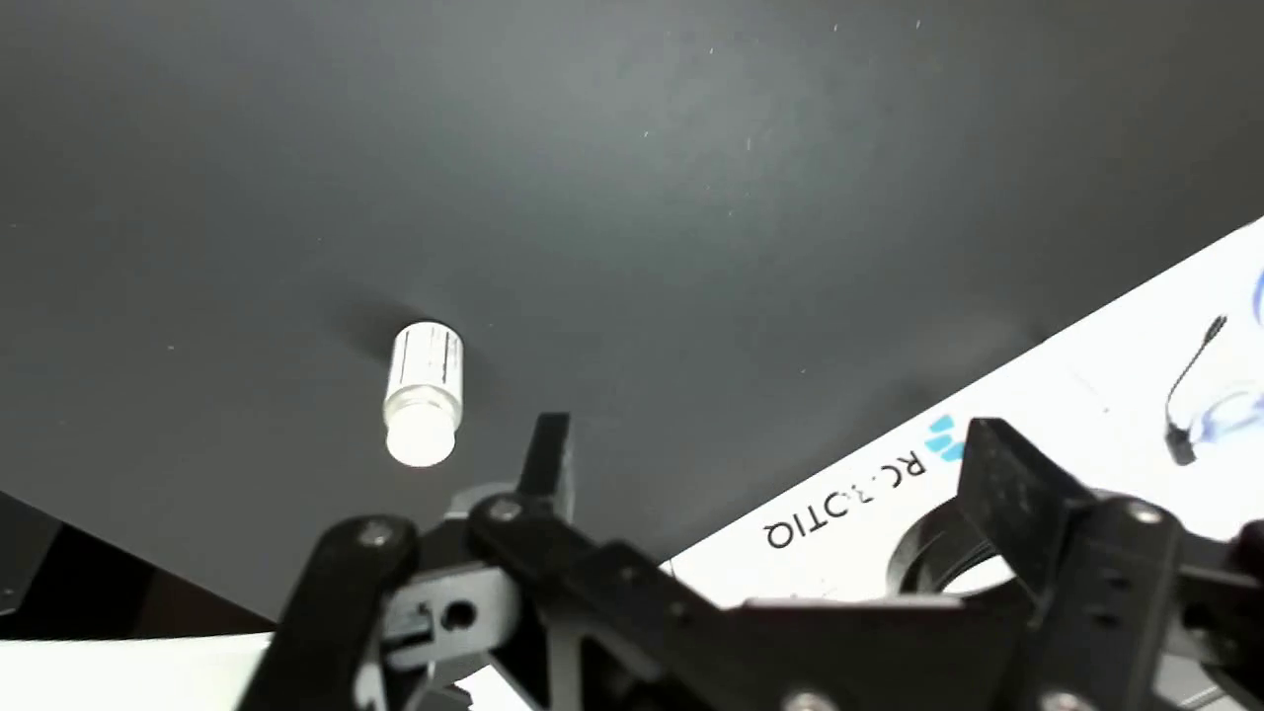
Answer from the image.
Query: how wide would u say the small white bottle at (423, 386) is
In cm, please. A rough figure will do.
Result: It measures about 5 centimetres.
Query: Estimate the camera's range to the small white bottle at (423, 386). In cm, please. A rough figure will do.
Result: Roughly 47 centimetres.
